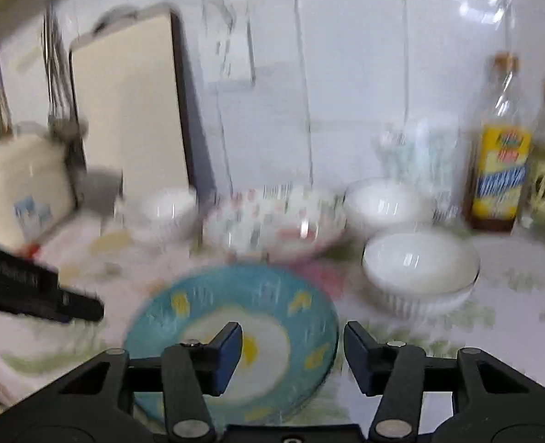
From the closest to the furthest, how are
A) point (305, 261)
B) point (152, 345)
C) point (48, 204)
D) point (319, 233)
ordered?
point (152, 345) → point (305, 261) → point (319, 233) → point (48, 204)

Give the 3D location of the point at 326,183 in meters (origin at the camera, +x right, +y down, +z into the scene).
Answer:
(0.089, -0.063, 0.558)

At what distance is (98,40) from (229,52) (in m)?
0.28

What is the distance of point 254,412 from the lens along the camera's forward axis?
21.5cm

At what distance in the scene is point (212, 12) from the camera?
0.46 meters

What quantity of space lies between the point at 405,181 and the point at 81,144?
627mm

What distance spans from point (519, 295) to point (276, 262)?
0.31 metres

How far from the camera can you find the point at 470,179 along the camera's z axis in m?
0.45

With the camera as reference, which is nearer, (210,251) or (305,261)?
(305,261)

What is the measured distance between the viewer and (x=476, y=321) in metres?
0.30

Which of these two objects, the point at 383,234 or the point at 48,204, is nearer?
the point at 383,234

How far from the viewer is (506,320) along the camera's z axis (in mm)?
292

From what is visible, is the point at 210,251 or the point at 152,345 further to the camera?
the point at 210,251

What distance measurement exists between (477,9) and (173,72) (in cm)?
46.6

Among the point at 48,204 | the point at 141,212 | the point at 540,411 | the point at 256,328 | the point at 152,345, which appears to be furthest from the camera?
the point at 48,204

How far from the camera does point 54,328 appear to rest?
14.73 inches

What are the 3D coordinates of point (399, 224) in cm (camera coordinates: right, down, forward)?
(17.0, 0.2, 43.8)

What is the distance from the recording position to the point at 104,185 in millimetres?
633

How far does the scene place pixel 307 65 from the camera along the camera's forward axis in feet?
1.53

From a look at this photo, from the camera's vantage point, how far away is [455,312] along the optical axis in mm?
317

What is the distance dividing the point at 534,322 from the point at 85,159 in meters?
0.81

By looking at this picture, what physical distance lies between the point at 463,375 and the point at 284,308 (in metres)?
0.27

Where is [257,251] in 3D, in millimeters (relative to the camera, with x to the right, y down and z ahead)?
(-20, 40, 464)
